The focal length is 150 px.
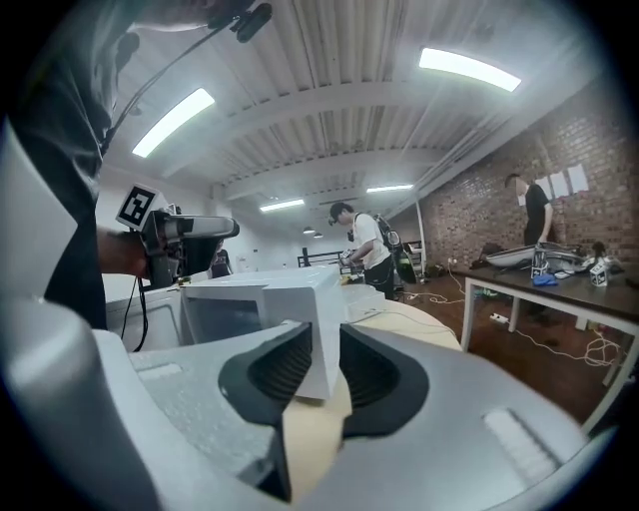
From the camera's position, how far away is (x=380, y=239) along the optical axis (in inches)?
53.12

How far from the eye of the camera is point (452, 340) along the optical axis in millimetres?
300

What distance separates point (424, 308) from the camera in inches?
71.78

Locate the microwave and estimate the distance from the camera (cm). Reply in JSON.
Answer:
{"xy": [269, 304], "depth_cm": 22.4}

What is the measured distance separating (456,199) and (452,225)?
61.3 cm

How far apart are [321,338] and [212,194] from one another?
383.8 cm

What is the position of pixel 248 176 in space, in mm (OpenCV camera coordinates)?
(-1628, -1677, 2850)

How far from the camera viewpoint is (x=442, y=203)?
308.6cm

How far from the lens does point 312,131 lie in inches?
75.47

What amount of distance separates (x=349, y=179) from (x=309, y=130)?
2074 millimetres

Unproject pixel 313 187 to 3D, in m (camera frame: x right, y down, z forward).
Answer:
(-0.290, -1.848, 3.969)

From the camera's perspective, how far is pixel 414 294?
7.833 ft

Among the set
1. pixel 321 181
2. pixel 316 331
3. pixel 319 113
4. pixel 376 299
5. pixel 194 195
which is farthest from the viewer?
pixel 321 181

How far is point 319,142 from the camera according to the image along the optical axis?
2.20m

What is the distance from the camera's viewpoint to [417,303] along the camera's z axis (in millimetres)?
2033

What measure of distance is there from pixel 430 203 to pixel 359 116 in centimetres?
320.5

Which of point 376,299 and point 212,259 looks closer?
point 212,259

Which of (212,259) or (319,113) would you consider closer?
(212,259)
